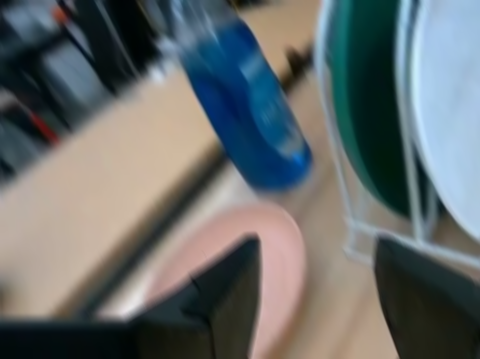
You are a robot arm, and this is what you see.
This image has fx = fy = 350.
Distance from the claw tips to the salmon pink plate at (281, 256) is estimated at 10 in.
